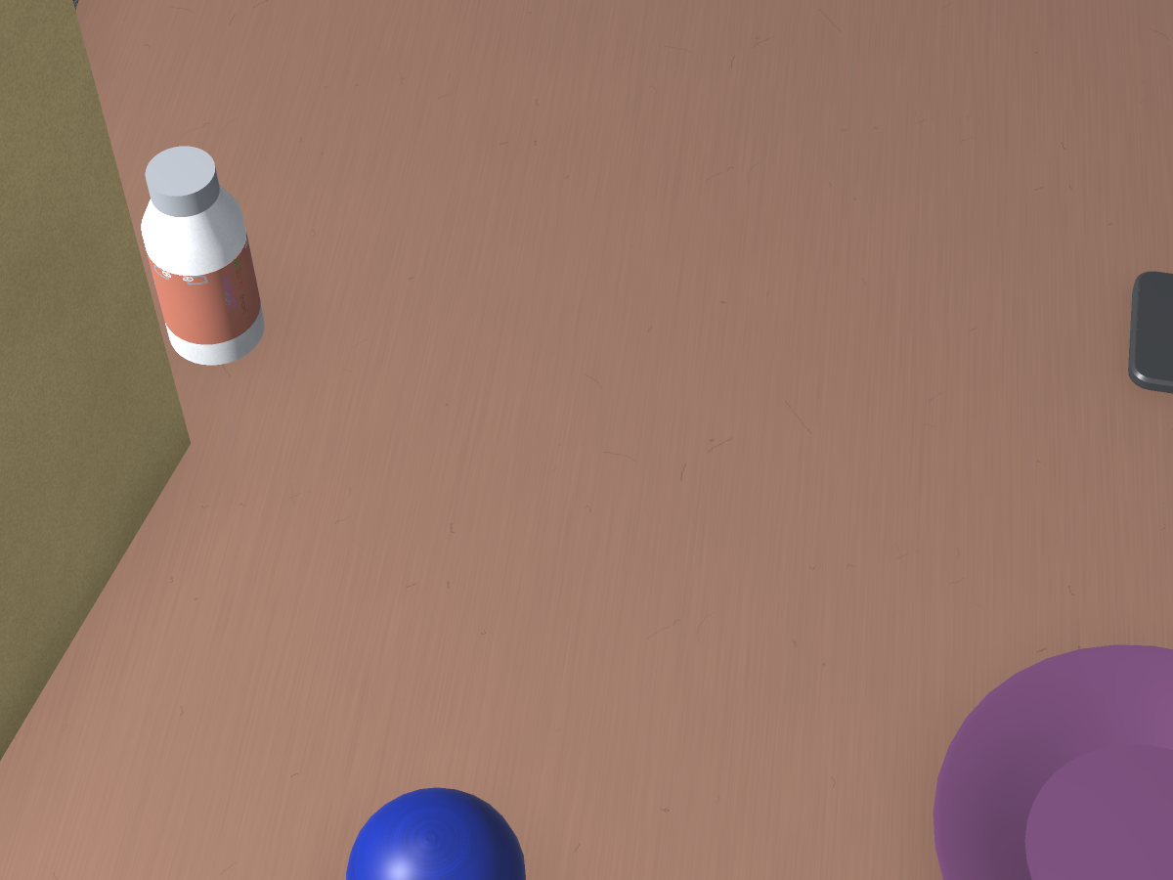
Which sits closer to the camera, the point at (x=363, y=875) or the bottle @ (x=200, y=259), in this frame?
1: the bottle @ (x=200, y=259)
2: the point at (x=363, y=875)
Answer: 2
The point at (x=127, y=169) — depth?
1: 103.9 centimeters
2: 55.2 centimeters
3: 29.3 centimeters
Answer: 1
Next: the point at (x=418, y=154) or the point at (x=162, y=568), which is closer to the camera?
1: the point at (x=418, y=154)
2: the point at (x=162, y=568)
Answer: 2
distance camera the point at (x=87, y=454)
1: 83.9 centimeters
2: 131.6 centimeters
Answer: 1
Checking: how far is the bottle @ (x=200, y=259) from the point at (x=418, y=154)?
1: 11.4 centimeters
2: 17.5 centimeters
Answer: 2
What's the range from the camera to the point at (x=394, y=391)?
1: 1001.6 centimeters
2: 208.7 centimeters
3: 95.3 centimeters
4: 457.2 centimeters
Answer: 3
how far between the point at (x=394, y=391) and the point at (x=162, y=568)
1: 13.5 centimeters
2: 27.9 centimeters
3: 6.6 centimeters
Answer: 1
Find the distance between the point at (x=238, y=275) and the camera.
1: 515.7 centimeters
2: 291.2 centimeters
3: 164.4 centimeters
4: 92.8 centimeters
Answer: 4
